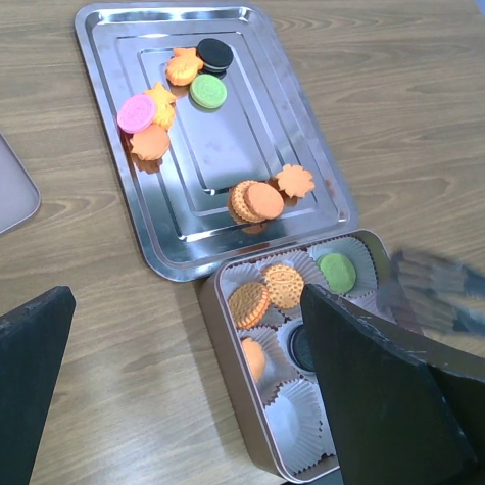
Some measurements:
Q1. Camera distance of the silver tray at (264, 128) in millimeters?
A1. 485 mm.

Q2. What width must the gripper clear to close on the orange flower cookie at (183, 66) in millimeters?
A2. 41 mm.

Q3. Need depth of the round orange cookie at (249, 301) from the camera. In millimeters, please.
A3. 366 mm.

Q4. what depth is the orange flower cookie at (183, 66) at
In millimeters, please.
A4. 462 mm.

